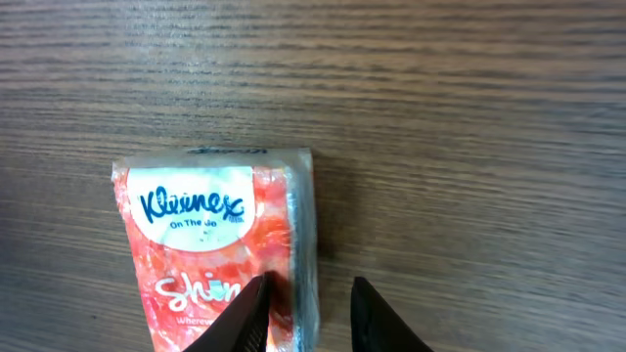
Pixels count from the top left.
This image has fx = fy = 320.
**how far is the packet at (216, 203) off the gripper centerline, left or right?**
2.5cm to the left

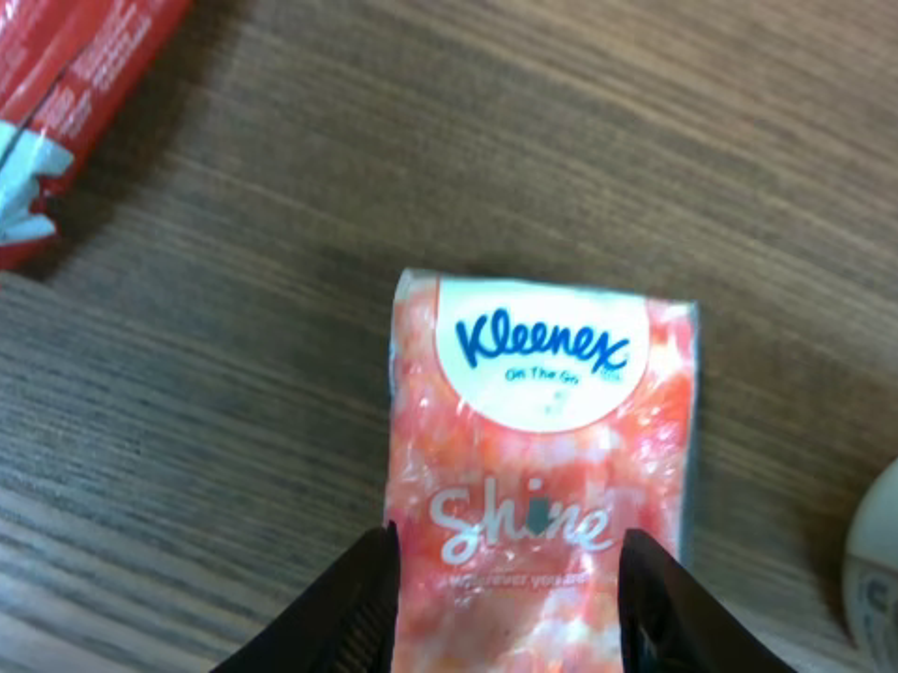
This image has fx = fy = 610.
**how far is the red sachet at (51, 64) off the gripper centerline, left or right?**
8.2cm to the left

